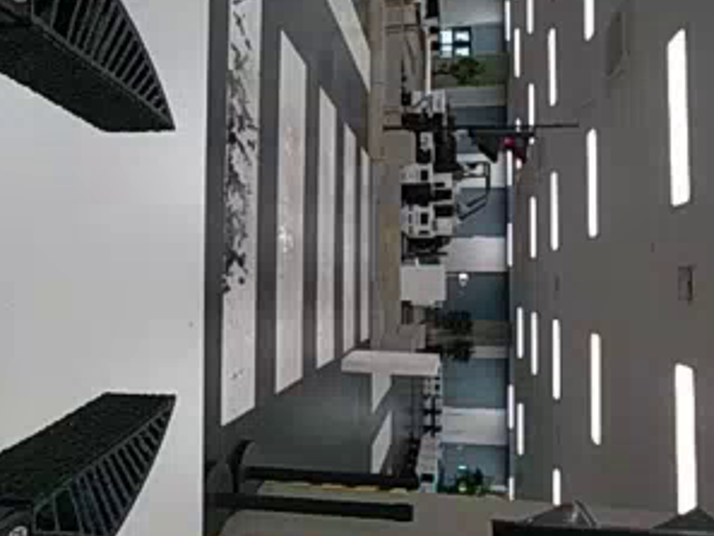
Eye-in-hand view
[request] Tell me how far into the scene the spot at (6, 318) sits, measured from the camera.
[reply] 38 centimeters
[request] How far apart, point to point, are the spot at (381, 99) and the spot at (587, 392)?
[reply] 448 centimeters
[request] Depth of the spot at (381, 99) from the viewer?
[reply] 663 centimeters
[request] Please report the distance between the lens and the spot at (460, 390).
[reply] 1314 centimeters
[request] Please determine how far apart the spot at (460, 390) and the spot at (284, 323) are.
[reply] 1063 centimeters
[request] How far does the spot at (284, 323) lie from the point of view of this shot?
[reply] 333 centimeters
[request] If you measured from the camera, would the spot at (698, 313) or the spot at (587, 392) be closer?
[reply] the spot at (698, 313)
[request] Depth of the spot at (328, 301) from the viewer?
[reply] 443 centimeters
